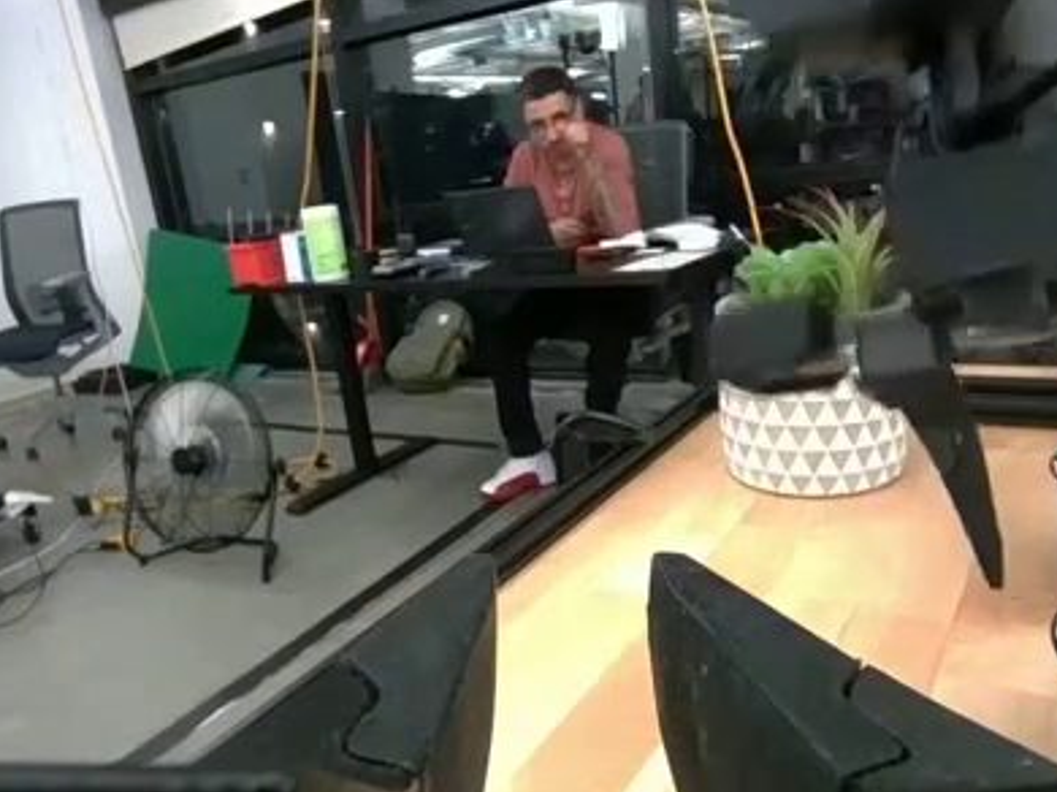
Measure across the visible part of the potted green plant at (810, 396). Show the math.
Real size ≈ 17.6 cm
Edge pixels: (799, 244), (818, 496)
Apparent size = √((818 - 799)² + (496 - 244)²) = 253 px
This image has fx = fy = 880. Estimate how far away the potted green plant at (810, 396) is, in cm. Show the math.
Depth = focal length · real size / apparent size = 880 · 17.6 / 253 = 61.2 cm
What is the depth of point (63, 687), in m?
2.06
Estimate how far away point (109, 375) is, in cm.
372.2
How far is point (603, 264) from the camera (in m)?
2.08
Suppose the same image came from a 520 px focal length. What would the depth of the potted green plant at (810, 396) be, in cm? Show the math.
Depth = focal length · real size / apparent size = 520 · 17.6 / 253 = 36.2 cm
